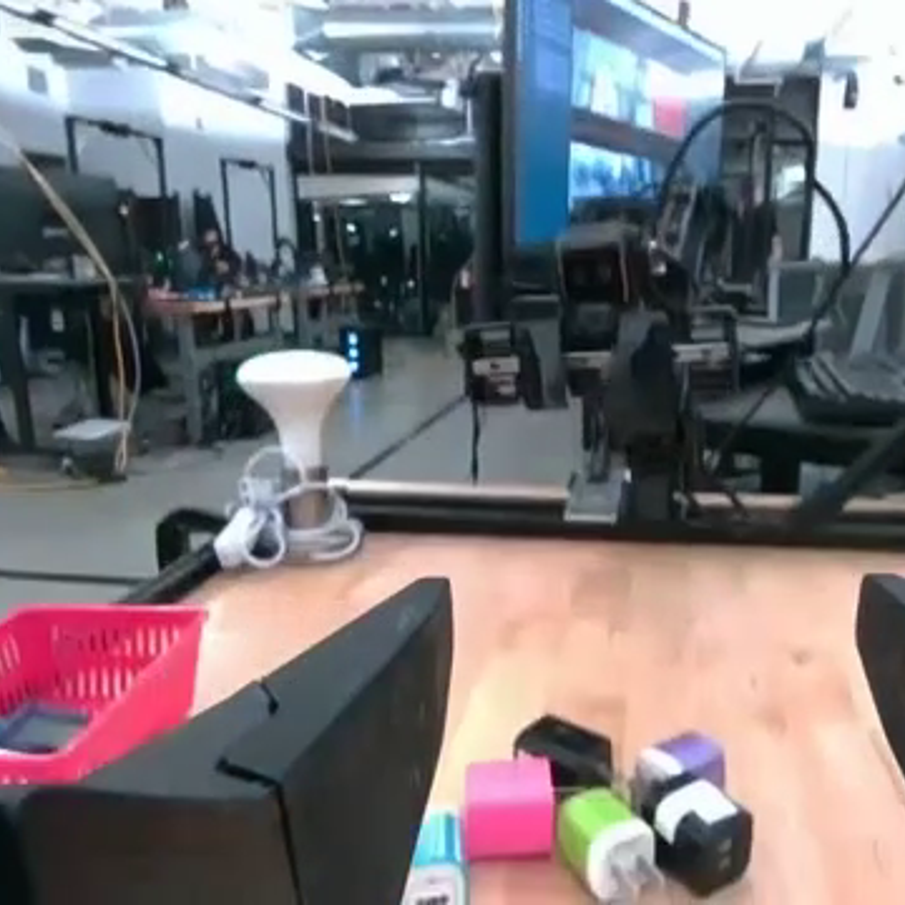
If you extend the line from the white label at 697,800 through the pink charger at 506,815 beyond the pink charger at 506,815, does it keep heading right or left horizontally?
left

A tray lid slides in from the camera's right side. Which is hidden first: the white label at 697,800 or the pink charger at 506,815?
the white label

